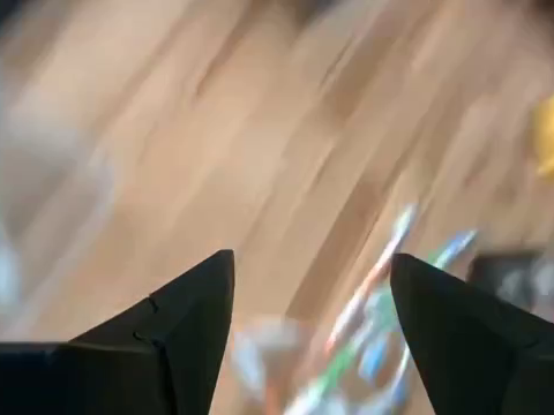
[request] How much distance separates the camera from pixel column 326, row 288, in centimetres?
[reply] 37.8 centimetres
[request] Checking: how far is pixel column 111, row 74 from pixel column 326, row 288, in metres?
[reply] 0.277 metres
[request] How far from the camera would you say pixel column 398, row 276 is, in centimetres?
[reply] 10.1 centimetres
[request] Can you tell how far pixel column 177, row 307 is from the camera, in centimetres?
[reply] 7.2 centimetres
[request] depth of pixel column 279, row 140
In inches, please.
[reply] 14.5 inches
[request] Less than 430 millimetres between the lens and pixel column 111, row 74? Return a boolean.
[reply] true
